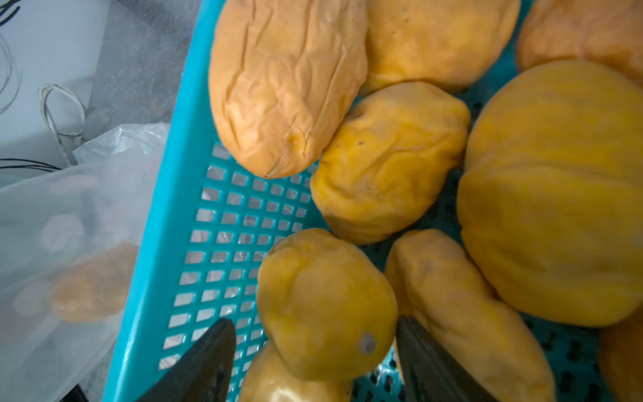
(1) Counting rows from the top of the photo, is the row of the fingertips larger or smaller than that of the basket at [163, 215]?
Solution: larger
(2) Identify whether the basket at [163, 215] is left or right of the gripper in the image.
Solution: left
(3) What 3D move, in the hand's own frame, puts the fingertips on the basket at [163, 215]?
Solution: 2.8 inches to the left / 1.4 inches up / 1.1 inches forward
